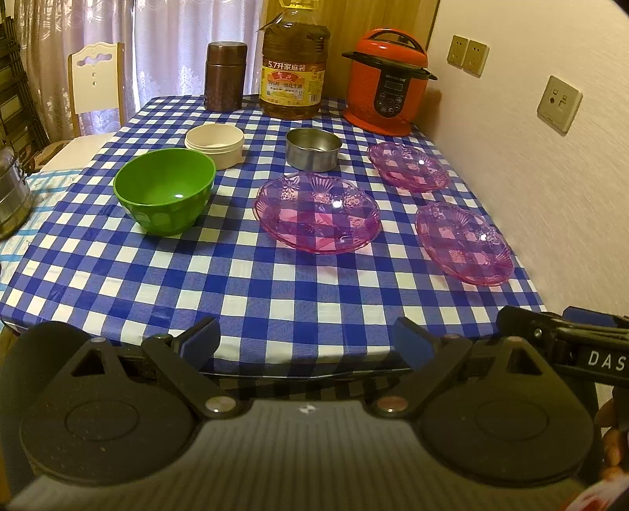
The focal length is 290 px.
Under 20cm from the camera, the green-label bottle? no green-label bottle in this image
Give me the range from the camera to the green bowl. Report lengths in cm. 41.9
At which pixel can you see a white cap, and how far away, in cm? not found
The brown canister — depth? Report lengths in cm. 66.0
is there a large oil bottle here yes
